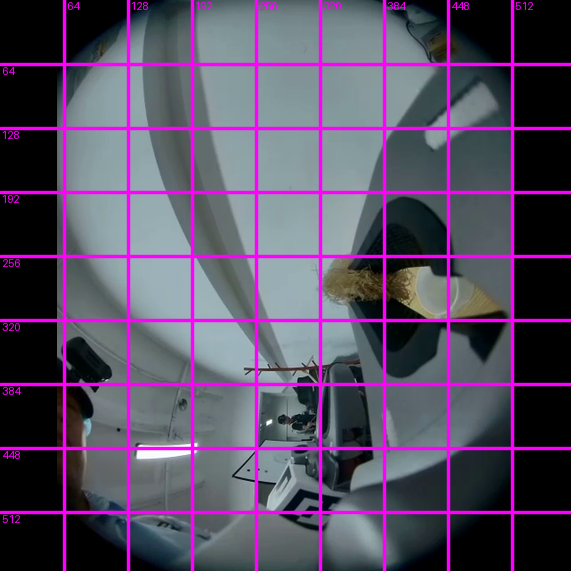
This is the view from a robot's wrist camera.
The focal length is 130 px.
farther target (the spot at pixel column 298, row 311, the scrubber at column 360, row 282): spot at pixel column 298, row 311
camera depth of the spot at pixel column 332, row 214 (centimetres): 51.8
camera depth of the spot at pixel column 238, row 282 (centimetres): 78.8
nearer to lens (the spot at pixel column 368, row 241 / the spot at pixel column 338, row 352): spot at pixel column 368, row 241
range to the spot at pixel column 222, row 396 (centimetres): 264.3
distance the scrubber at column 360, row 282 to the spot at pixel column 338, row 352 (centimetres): 196.8
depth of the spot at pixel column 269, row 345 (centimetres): 142.1
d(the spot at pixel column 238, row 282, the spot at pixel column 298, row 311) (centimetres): 48.3
